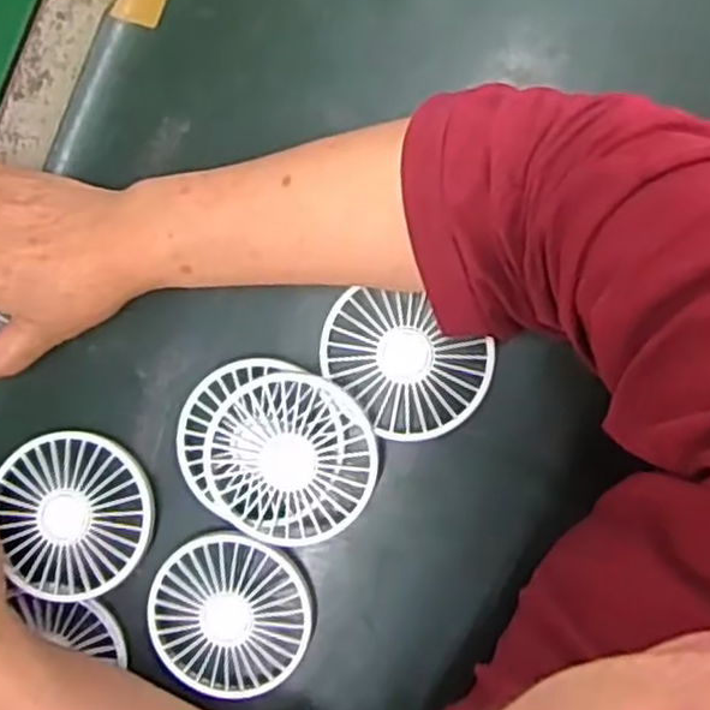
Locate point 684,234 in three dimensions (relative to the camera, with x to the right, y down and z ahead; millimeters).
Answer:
(106, -39, 276)

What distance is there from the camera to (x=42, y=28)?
18.05 inches

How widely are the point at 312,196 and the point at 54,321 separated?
0.145 m

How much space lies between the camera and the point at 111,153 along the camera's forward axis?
0.449m

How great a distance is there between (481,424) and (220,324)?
147mm

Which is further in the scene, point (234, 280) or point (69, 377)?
point (69, 377)

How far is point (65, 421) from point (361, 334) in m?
0.168

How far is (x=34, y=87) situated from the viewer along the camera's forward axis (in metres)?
0.461

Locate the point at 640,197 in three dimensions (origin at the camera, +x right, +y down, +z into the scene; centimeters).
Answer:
(10.2, -5.6, 30.6)

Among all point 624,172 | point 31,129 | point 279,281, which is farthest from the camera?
point 31,129

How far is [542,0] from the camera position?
0.431 m

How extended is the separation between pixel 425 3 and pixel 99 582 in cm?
34.6

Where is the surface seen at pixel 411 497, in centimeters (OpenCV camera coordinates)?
(3.0, 7.6, 46.0)

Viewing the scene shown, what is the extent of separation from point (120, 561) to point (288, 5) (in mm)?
304

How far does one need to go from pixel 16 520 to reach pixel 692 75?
16.68 inches

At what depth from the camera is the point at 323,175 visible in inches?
15.62

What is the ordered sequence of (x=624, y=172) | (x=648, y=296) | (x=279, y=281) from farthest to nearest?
(x=279, y=281) > (x=624, y=172) > (x=648, y=296)

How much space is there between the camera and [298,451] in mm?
438

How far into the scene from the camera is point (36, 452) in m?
0.467

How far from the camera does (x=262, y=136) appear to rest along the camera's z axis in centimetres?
45.9

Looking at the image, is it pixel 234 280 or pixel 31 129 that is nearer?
pixel 234 280

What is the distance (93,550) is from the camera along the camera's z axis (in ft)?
1.512

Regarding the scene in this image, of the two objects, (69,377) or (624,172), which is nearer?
(624,172)
